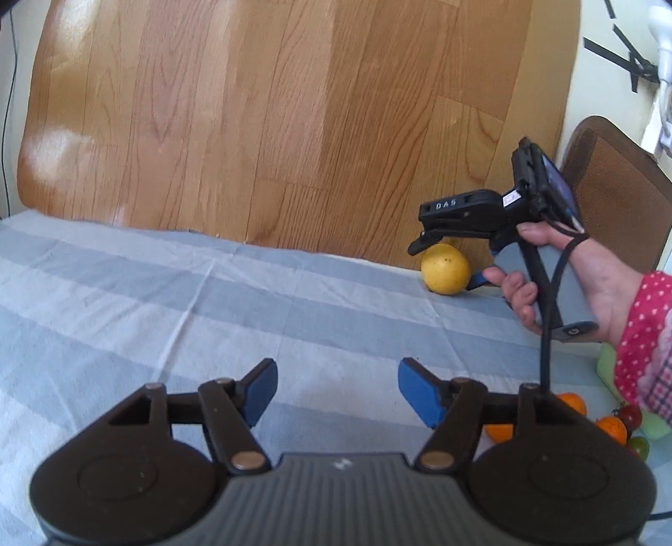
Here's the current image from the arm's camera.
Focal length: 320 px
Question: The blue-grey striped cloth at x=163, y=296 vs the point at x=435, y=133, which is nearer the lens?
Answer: The blue-grey striped cloth at x=163, y=296.

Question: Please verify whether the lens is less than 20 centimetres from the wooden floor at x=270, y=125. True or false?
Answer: False.

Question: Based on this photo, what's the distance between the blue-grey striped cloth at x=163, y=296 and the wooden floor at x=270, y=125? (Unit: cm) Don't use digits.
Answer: Twenty-one centimetres.

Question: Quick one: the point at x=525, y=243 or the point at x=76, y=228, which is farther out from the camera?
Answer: The point at x=76, y=228.

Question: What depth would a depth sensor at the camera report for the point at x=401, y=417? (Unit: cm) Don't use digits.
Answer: Eighteen centimetres.

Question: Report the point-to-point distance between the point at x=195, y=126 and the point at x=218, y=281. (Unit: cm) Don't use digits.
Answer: Nineteen centimetres.

